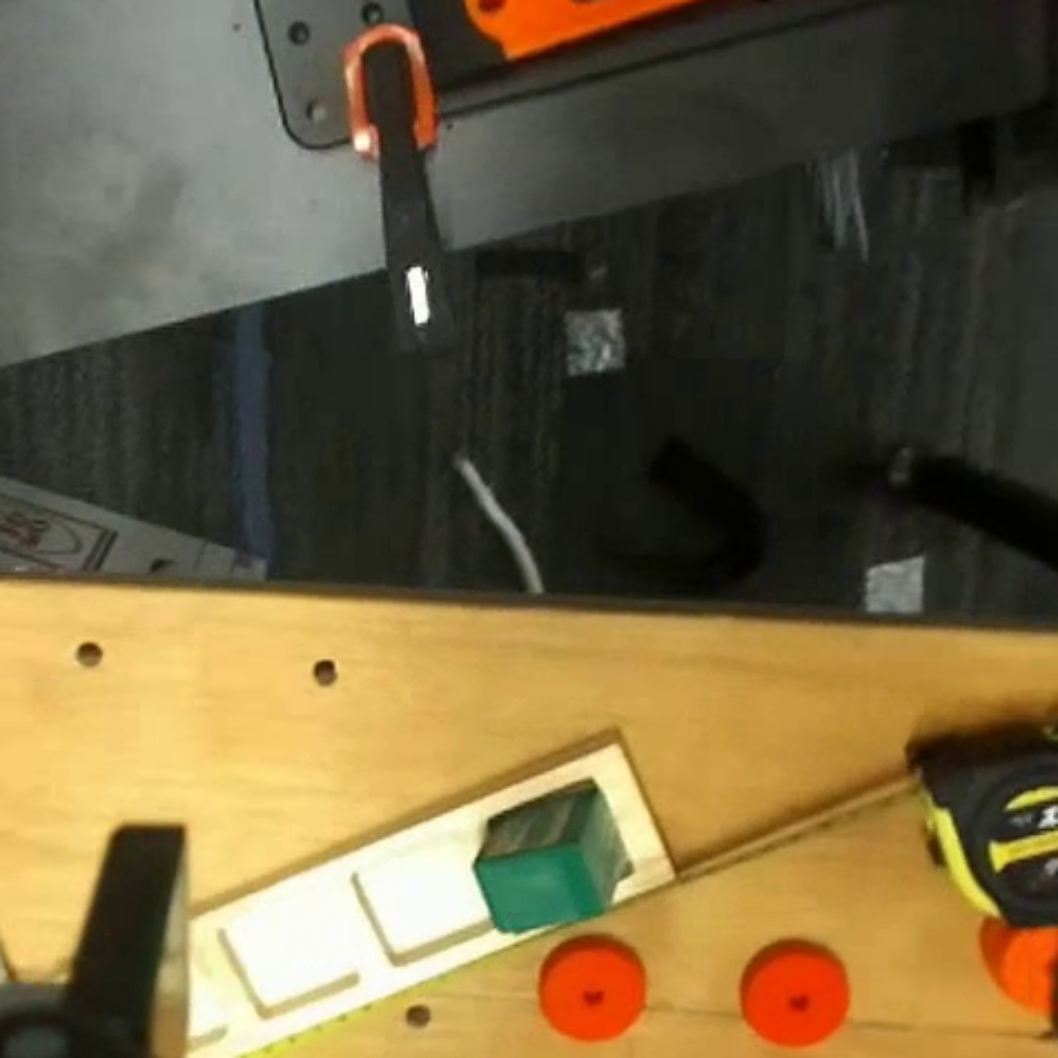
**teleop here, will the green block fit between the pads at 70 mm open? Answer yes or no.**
yes

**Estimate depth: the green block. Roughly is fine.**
517 mm

